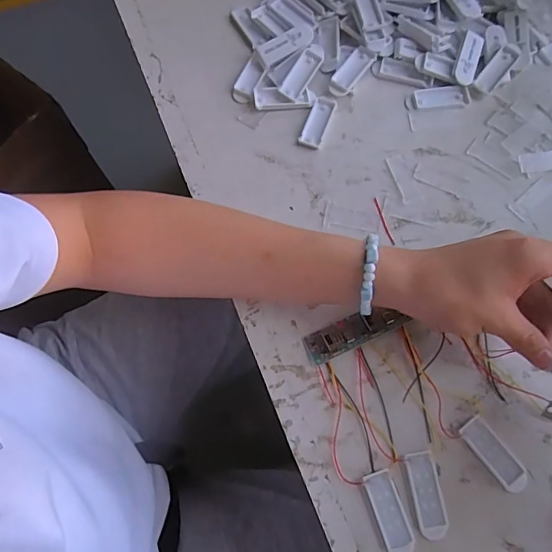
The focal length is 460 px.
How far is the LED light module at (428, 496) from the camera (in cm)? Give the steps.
Opposite edges: (418, 452), (436, 540)
True span ≈ 6.5 cm
Span in pixels = √((436 - 418)² + (540 - 452)²) = 90 px
Distance from the camera = focal length · true span / span in pixels = 460 · 6.5 / 90 = 33.2 cm
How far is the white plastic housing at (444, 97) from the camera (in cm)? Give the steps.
Opposite edges: (411, 100), (469, 95)
True span ≈ 5.4 cm
Span in pixels = √((469 - 411)² + (100 - 95)²) = 58 px
Distance from the camera = focal length · true span / span in pixels = 460 · 5.4 / 58 = 42.8 cm
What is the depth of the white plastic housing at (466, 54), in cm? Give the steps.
Opposite edges: (475, 33), (460, 85)
True span ≈ 5.2 cm
Span in pixels = √((475 - 460)² + (85 - 33)²) = 54 px
Distance from the camera = focal length · true span / span in pixels = 460 · 5.2 / 54 = 44.3 cm
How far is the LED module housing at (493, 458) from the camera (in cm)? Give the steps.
Opposite edges: (466, 422), (523, 489)
True span ≈ 6.6 cm
Span in pixels = √((523 - 466)² + (489 - 422)²) = 88 px
Distance from the camera = focal length · true span / span in pixels = 460 · 6.6 / 88 = 34.5 cm
